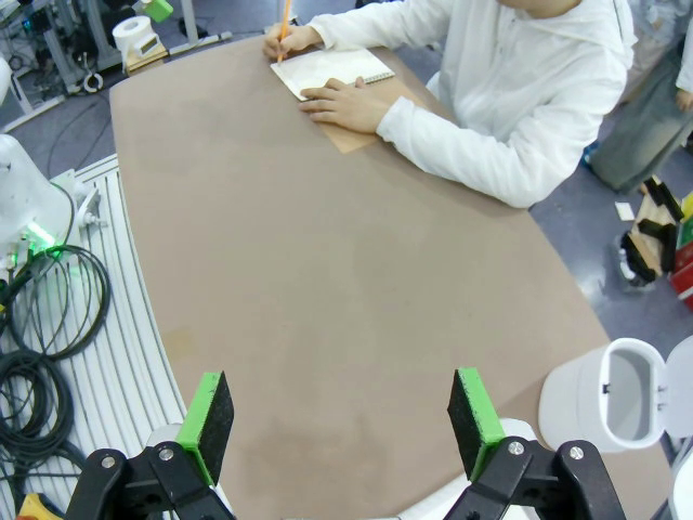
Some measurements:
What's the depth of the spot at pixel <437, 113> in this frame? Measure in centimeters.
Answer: around 69.0 cm
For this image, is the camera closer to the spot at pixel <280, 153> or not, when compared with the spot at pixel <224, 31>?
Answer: yes
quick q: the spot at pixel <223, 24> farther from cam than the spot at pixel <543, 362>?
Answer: yes
